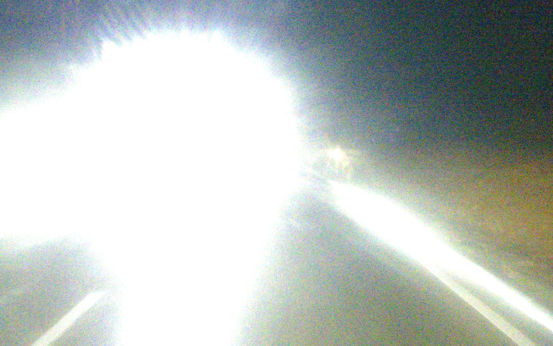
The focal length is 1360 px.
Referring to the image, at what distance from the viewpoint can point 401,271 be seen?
50.1ft

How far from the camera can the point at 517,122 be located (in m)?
36.6

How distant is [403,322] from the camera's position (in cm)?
1104

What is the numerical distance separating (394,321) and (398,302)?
1.49 m

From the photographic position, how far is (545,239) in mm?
17303

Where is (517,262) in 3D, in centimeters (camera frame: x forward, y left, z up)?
(1509, -267, -99)

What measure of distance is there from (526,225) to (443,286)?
206 inches

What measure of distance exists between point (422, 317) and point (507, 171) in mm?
14969

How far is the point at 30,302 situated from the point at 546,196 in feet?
32.3

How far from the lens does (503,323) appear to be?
1110 centimetres

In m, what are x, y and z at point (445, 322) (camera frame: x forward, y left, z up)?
(11.22, -1.39, -1.22)

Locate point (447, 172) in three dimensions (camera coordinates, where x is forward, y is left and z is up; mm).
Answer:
(33947, -4265, 23)

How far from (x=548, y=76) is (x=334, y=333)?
70.5 ft

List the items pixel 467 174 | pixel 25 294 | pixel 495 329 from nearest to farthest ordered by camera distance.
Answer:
pixel 495 329
pixel 25 294
pixel 467 174

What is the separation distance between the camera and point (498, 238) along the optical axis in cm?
1864

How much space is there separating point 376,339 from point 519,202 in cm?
1167

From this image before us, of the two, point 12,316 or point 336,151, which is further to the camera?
point 336,151

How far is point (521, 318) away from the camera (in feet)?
37.1

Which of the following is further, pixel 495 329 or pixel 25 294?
pixel 25 294

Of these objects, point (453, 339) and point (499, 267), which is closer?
point (453, 339)

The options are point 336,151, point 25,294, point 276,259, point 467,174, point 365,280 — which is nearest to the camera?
point 25,294

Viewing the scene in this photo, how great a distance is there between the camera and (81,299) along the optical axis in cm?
1225

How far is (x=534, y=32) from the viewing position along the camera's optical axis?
34.5 m
